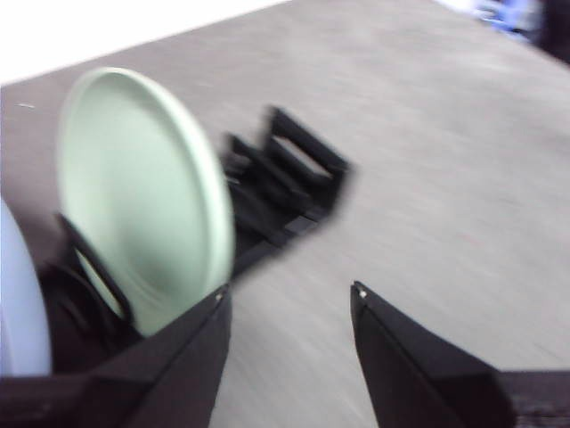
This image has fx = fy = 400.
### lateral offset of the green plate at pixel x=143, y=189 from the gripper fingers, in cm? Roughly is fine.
Left by 11 cm

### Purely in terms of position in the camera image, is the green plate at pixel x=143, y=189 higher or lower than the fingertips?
Higher

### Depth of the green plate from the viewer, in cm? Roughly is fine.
About 31 cm

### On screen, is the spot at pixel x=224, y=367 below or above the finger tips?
Below

